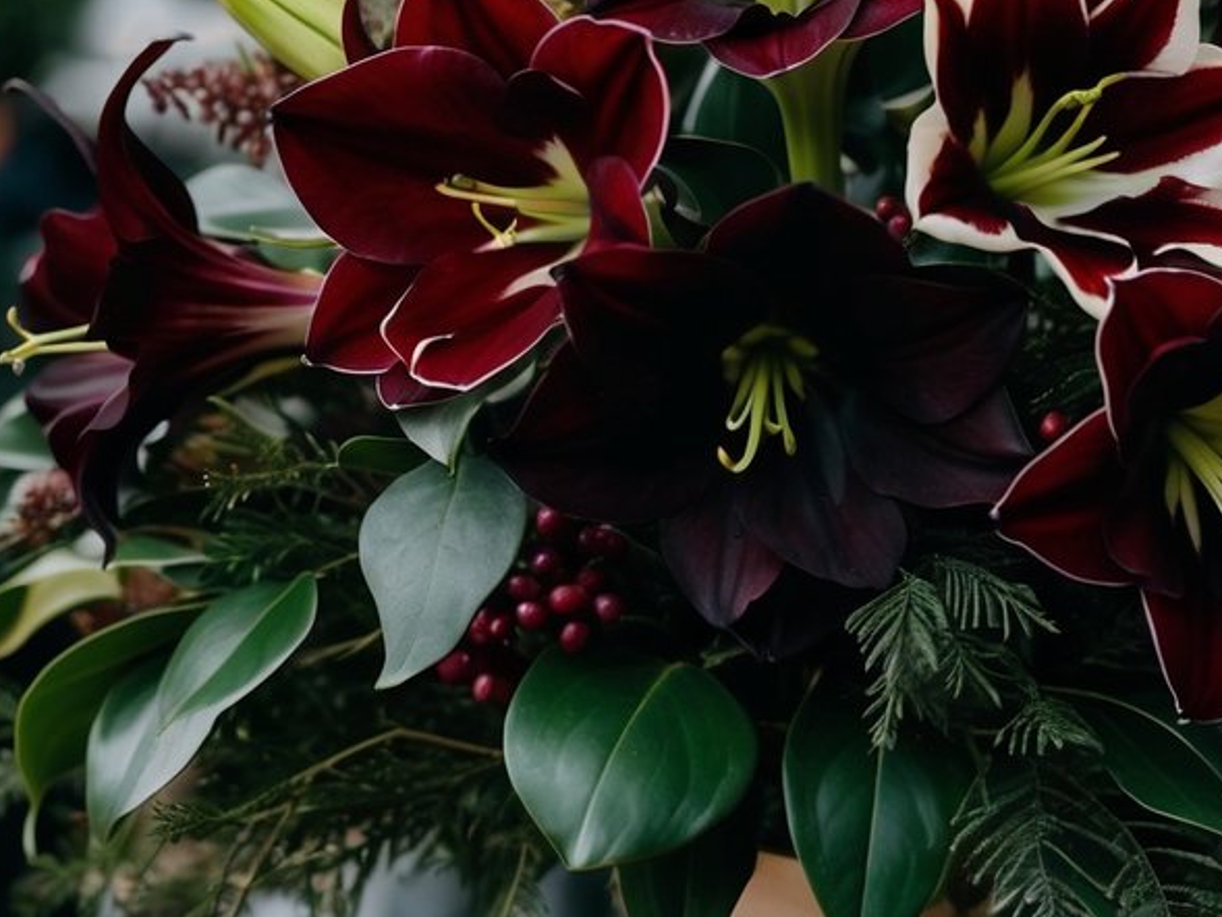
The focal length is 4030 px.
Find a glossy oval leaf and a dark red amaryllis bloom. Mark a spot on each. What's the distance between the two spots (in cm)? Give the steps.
Glossy oval leaf: pixel (870, 820), depth ≈ 119.9 cm
Dark red amaryllis bloom: pixel (776, 397), depth ≈ 119.3 cm
Offset across the image ≈ 12.9 cm
Depth offset = 119.9 − 119.3 = 0.6 cm
Straight-line distance = √(offset across the image² + depth offset²) = √(12.9² + 0.6²) = 12.9 cm
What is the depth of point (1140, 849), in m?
1.209
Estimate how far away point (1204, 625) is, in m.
1.195
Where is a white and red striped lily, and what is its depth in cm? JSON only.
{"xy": [1088, 115], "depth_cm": 120.4}
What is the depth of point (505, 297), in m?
1.202
